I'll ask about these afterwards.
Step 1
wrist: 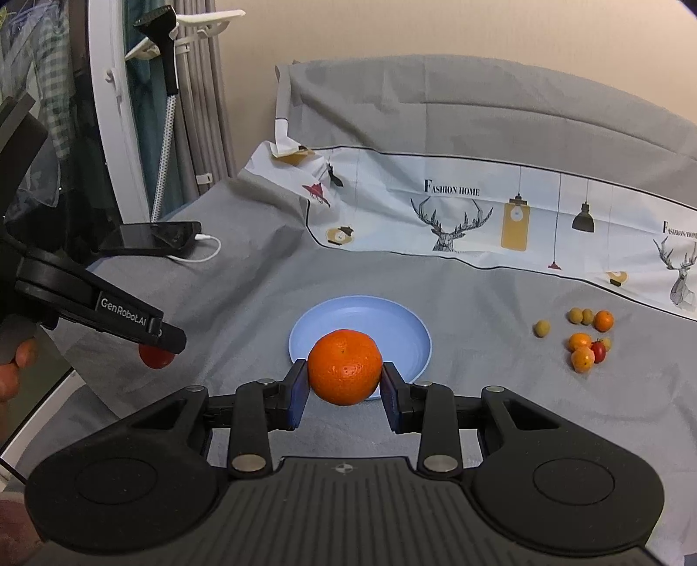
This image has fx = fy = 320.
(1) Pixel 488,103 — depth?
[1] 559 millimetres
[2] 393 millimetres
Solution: [1]
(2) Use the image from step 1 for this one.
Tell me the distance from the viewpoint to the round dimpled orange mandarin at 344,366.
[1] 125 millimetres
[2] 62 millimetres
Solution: [1]
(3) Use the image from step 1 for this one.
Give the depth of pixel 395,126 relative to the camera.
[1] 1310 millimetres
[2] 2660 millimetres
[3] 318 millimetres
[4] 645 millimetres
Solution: [4]
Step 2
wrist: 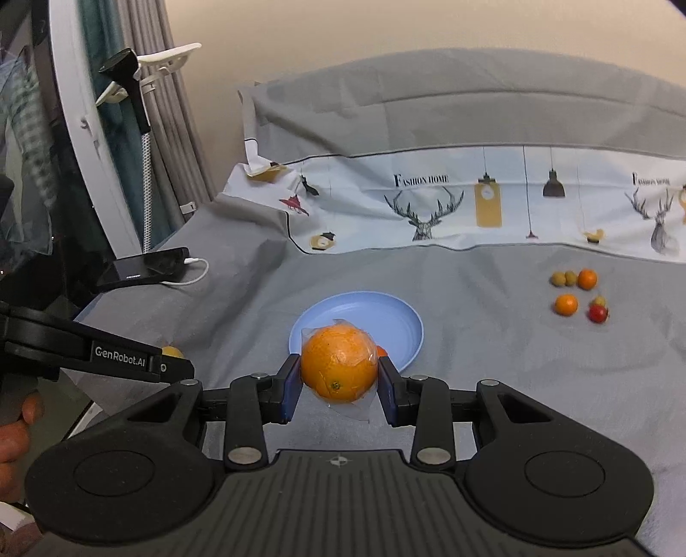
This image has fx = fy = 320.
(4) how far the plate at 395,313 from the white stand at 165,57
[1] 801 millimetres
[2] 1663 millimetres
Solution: [1]
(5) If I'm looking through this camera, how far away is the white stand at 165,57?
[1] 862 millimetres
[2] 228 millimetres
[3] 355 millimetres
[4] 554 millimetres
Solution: [4]
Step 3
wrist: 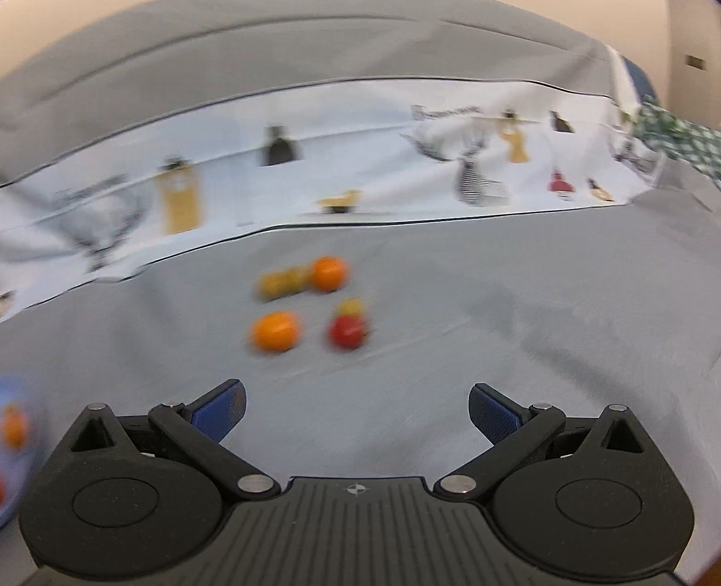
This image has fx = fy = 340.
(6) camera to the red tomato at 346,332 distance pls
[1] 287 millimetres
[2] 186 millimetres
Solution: [1]
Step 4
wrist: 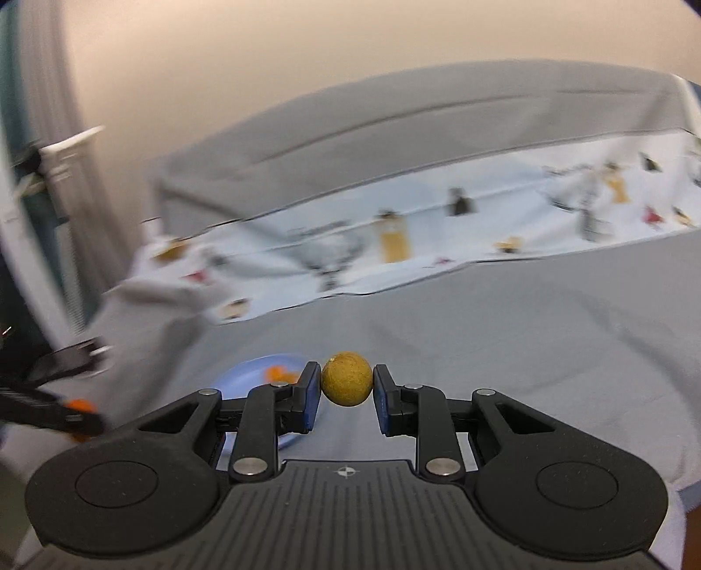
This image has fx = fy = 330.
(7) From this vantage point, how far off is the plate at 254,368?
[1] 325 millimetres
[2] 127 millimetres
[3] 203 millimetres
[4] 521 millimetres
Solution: [4]
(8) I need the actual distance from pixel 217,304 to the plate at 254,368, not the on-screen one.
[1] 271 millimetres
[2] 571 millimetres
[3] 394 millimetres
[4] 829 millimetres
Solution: [1]
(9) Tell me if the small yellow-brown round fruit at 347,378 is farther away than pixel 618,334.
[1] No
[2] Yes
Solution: [1]
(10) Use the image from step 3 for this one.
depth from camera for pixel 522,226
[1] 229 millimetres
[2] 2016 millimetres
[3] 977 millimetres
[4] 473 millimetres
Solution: [4]
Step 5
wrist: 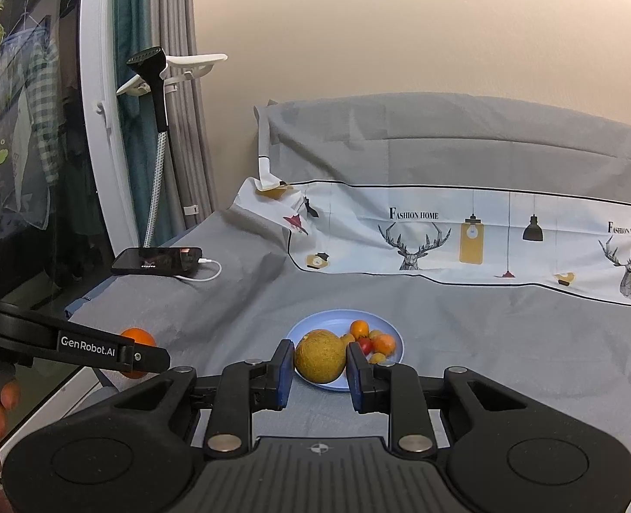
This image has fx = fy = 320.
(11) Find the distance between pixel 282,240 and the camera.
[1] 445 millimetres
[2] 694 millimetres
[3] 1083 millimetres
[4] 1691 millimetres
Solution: [2]
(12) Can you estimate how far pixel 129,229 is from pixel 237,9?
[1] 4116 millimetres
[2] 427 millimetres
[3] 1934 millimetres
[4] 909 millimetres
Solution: [4]
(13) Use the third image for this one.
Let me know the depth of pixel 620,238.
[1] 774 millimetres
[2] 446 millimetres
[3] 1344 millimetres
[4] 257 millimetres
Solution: [2]
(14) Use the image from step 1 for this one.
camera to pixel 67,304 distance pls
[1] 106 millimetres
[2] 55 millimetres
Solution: [1]
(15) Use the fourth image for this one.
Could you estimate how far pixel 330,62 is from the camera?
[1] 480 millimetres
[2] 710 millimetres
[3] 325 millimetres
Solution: [2]
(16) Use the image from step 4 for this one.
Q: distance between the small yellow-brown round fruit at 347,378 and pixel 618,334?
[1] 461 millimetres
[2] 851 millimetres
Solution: [1]
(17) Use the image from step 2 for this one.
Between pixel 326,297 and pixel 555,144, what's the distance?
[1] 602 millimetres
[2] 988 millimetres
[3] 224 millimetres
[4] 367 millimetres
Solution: [1]
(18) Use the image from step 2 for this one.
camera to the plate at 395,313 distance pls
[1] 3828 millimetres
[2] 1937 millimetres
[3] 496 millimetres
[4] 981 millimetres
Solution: [3]
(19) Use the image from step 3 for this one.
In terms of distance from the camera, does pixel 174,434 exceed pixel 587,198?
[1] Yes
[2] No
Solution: [2]
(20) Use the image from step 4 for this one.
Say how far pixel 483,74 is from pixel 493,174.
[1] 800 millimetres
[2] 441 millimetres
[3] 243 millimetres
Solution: [3]
